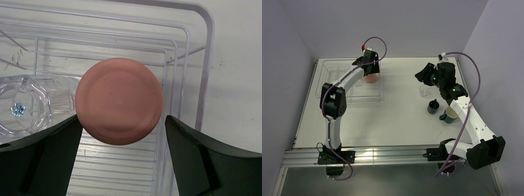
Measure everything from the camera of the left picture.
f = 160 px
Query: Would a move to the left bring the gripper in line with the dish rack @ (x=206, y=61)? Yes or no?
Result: No
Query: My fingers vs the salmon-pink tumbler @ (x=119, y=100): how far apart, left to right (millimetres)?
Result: 1 millimeter to the left
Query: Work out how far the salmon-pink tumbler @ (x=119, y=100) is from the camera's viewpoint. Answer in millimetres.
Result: About 105 millimeters
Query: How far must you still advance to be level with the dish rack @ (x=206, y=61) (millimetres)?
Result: About 38 millimeters
